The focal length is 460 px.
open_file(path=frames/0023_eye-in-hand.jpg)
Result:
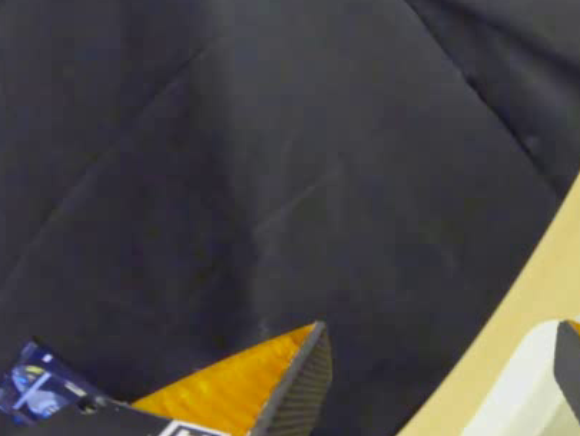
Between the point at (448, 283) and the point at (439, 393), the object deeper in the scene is the point at (448, 283).
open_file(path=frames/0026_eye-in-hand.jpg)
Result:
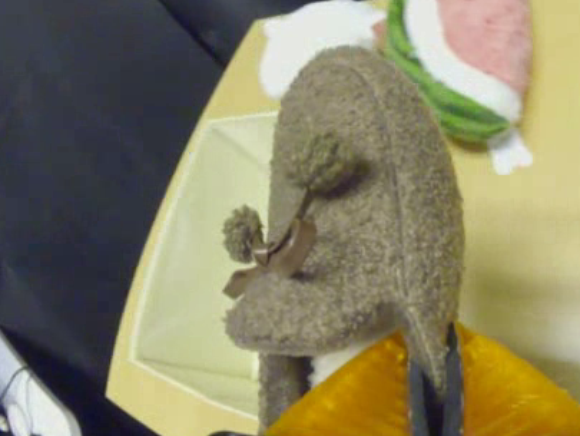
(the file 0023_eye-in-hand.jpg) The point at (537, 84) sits 77 cm from the camera.
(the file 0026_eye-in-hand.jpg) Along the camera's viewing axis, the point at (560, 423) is 8 cm out.
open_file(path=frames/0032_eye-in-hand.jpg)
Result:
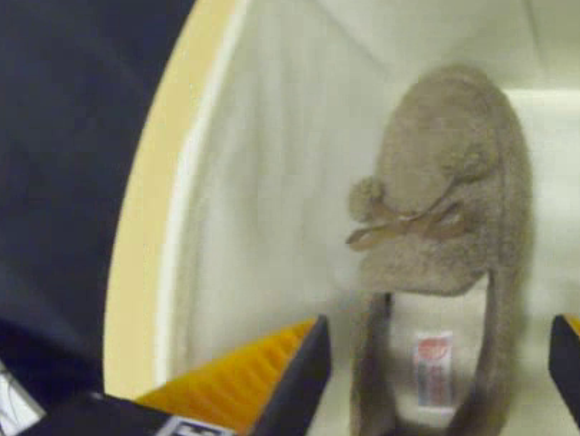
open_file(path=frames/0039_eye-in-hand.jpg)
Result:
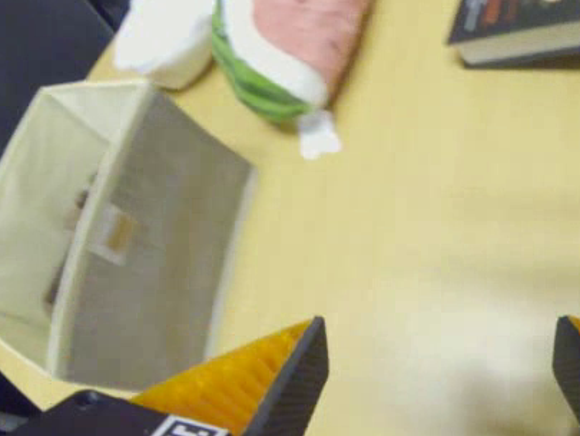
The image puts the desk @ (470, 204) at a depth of 34 cm.
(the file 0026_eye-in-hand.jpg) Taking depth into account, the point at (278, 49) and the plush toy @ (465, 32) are 24 cm apart.
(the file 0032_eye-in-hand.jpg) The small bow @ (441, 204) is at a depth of 17 cm.
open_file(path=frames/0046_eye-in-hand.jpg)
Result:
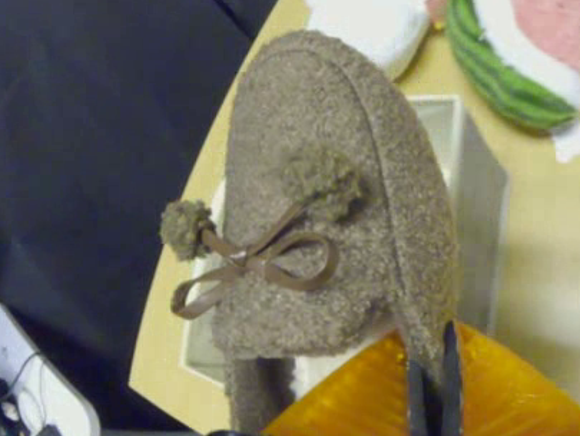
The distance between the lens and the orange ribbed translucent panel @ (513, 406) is 9 cm.
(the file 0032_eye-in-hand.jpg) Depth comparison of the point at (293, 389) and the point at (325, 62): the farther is the point at (325, 62).
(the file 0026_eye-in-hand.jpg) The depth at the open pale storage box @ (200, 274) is 43 cm.
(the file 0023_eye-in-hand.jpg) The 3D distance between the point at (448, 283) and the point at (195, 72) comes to 75 cm.
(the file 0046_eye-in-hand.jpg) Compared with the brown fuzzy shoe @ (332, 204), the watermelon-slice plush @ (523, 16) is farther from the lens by 18 cm.
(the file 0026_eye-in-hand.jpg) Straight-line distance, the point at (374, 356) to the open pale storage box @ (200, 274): 32 cm.
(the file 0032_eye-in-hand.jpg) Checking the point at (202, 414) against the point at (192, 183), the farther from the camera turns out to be the point at (192, 183).
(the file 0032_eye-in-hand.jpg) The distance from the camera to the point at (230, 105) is 15 cm.
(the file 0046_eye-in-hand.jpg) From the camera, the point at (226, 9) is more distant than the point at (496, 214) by 60 cm.
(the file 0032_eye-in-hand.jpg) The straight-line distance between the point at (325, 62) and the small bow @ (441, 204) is 8 cm.
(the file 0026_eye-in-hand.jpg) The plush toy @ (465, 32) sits 36 cm from the camera.
